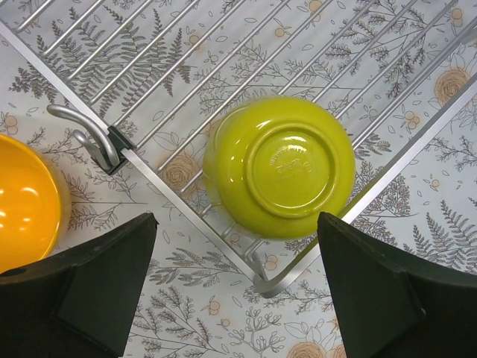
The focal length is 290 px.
Q1. how far is the lime green bowl at 279,168 in front of gripper along the direction its pointing
A1. About 1.5 in along the axis.

Q2. Could you estimate how far the yellow-orange bowl at 23,202 is from the fingertips of the gripper?
A2. Distance is 7.9 in.

Q3. With a tolerance of 2 in, is the gripper pointed at the lime green bowl at 279,168?
A3. Yes.

